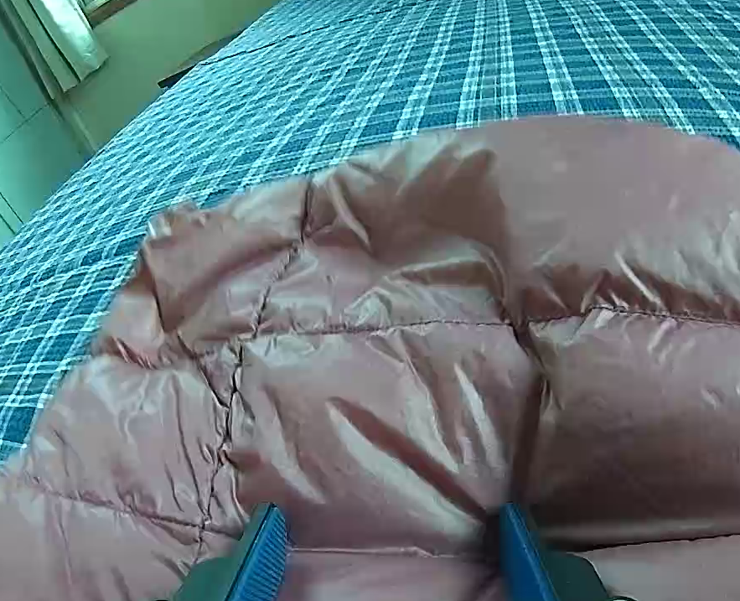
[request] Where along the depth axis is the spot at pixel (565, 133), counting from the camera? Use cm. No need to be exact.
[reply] Around 15 centimeters.
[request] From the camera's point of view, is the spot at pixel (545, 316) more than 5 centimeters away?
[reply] Yes
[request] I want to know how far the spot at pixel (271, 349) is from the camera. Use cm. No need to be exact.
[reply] 14 centimeters.
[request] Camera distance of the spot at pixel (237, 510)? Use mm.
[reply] Somewhere near 115 millimeters.
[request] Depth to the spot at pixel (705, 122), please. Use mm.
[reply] Roughly 243 millimeters from the viewpoint.
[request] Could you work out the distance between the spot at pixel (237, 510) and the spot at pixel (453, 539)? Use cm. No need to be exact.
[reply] About 5 centimeters.
